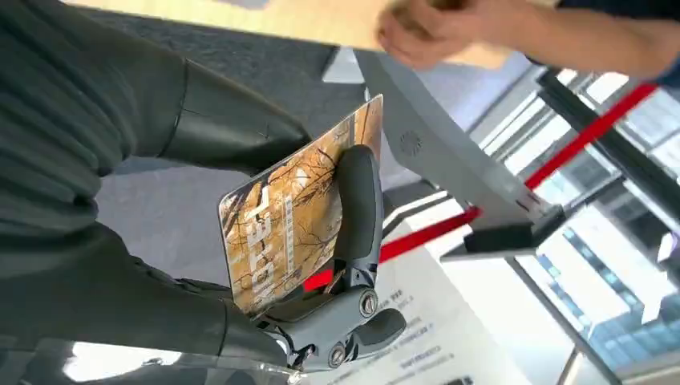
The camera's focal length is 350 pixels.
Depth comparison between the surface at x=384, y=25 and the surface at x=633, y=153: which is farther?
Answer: surface at x=633, y=153
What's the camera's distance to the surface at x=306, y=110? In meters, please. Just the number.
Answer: 1.50
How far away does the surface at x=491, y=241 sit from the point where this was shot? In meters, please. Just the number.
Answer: 1.01
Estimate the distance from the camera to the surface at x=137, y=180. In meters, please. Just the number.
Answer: 1.31
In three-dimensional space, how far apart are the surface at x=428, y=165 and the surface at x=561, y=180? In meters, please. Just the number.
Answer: 2.44
